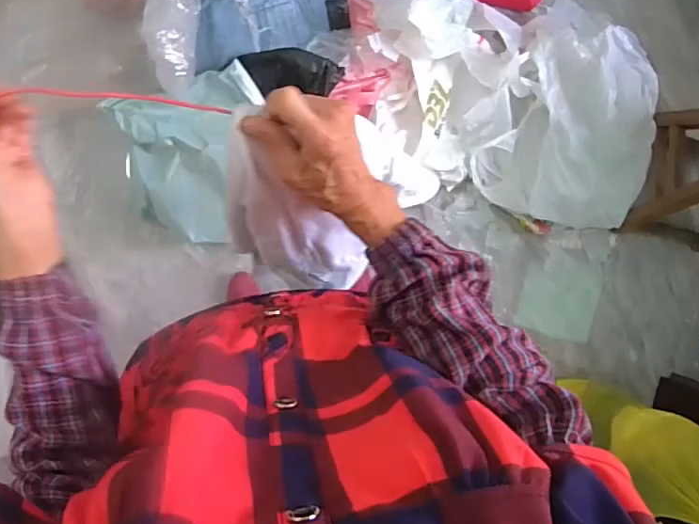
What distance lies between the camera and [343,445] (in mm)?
318

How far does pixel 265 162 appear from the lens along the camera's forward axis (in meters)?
0.42

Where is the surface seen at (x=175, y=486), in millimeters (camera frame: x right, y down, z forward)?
(-76, 107, 249)

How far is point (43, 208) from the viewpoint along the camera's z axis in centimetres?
33.8

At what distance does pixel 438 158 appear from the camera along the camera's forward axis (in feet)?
3.97

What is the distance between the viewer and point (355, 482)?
27.7cm

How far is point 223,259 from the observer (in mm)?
1285

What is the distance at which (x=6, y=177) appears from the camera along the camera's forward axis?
1.045 ft

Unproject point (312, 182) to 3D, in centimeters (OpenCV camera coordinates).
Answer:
(-2.7, -5.8, 42.4)

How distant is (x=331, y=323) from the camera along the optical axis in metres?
0.46

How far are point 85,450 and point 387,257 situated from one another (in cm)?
25.7

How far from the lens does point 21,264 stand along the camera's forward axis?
32.9 cm

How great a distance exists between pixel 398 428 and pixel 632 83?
107.0 centimetres

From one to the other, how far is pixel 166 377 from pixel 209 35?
87.1 cm

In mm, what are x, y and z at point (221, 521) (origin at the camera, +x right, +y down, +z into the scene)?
(-52, 121, 245)
